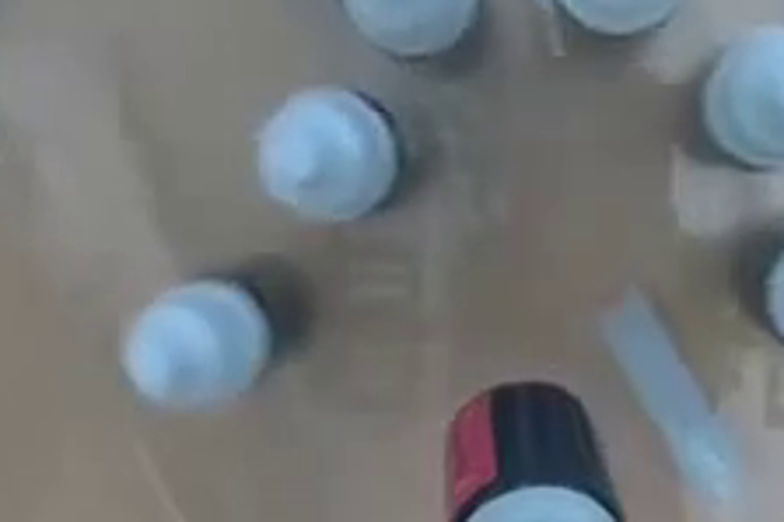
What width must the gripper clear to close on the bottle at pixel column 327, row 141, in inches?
0.8 in
